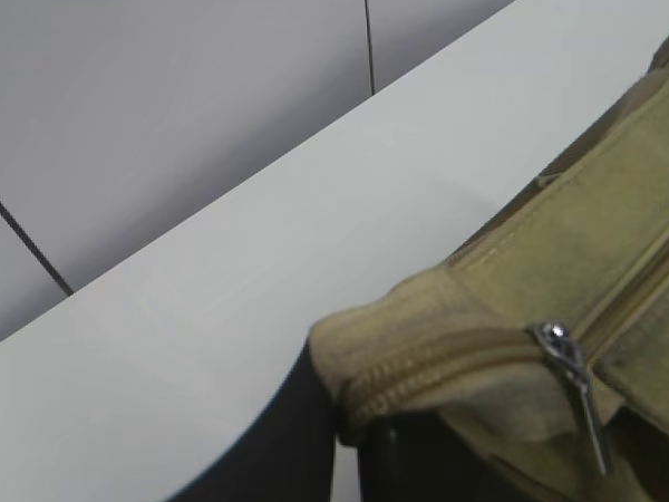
Say which is nearer to the lens: the point at (298, 106) or the point at (507, 182). Format: JSON
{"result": "point at (507, 182)"}
Say which is nearer to the lens: the point at (452, 212) or the point at (10, 368). Format: JSON
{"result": "point at (10, 368)"}
Depth of the point at (360, 210) from the viewer in centimeters? Format: JSON
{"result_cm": 40.6}
What's the depth to the point at (312, 250) in centimeters? Format: JSON
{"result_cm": 38.7}
For this image, determine the depth of the point at (352, 281). Give it in centimeters. Format: JSON
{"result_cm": 36.6}
